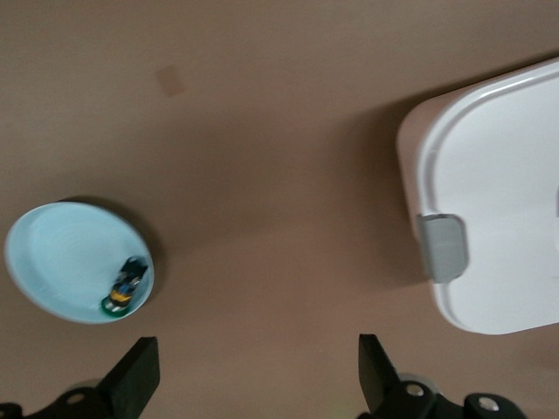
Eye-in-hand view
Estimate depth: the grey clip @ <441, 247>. Approx. 11.0 inches
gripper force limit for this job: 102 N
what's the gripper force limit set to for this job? 102 N
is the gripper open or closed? it's open
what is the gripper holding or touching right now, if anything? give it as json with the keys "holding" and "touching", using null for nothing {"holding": null, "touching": null}
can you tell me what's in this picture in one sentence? a light blue round dish with a small colourful toy-like object in it sits on a brownish surface, with a white-lidded container on the right and two black gripper fingers at the bottom.
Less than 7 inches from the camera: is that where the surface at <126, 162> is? No
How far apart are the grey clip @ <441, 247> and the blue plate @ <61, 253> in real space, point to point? Approx. 18.3 inches
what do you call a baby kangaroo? a baby kangaroo is called a joey.
